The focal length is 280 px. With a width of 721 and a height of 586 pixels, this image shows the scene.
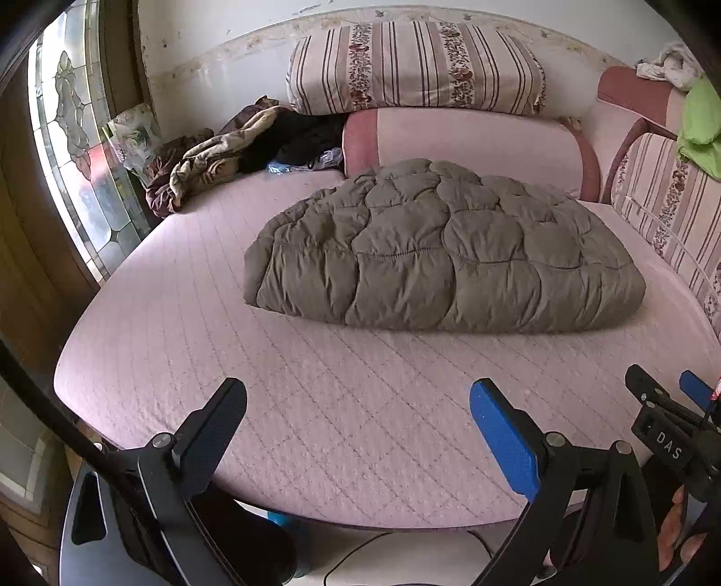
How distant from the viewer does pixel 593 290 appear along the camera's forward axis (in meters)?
0.228

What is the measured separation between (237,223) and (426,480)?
0.584 m

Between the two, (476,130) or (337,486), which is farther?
(476,130)

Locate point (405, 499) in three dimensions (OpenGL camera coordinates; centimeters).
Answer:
(3.8, -16.5, -18.5)

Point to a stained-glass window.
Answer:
(77,149)

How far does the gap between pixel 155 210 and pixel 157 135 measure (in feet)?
1.557

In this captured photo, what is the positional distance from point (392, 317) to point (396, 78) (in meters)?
0.677

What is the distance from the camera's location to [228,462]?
0.693 ft

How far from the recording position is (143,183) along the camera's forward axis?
75.9 cm

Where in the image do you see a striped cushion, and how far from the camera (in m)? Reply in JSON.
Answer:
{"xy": [415, 68], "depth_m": 0.530}

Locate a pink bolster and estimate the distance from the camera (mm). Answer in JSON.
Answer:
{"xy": [469, 140], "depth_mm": 599}

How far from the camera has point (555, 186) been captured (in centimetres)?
60.1

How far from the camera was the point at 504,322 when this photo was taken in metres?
0.257

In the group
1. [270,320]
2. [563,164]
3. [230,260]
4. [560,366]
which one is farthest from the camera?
[563,164]

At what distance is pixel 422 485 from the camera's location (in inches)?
7.50

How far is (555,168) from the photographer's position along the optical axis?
1.879 feet

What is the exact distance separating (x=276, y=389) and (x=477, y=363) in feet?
0.687

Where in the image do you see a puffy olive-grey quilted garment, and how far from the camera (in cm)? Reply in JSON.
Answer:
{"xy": [442, 253], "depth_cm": 25.6}

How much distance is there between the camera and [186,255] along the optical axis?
18.95 inches

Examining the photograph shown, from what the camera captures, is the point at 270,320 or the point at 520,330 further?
the point at 270,320

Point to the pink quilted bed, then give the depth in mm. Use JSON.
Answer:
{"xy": [343, 406], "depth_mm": 246}

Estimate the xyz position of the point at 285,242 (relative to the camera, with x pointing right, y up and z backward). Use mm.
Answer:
(-79, 63, -282)
